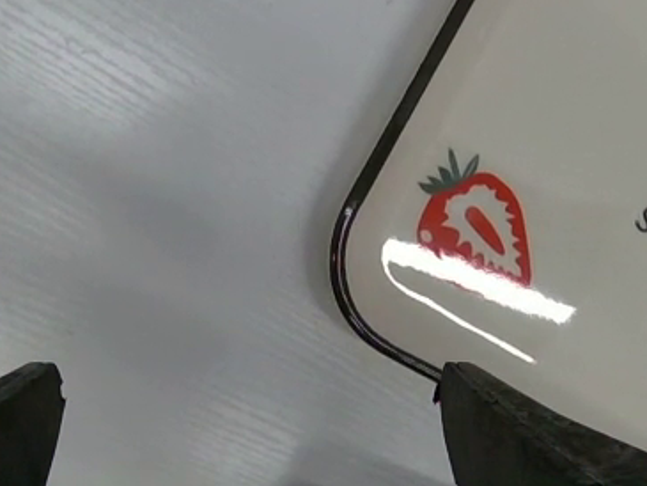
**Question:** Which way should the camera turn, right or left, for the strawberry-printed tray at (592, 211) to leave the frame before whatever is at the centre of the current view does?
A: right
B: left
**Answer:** B

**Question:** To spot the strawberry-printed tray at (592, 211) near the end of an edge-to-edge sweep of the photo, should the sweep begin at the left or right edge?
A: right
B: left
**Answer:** B

